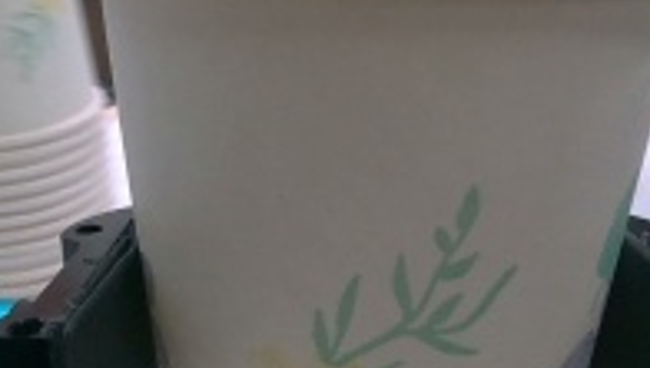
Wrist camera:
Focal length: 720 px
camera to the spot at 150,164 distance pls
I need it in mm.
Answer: around 75 mm
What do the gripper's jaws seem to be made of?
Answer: Black plastic, it seems
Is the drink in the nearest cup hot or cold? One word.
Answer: Unknown
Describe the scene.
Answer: A pale cup with a green leafy print fills most of the view, between two black gripper jaws. On the left, behind it, is a stack of similar pale cups.
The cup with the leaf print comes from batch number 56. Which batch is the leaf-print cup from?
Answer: Batch 56
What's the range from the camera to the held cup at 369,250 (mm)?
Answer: around 67 mm
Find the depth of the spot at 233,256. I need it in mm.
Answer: around 71 mm
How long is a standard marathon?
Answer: A standard marathon is 42.195 kilometres long.
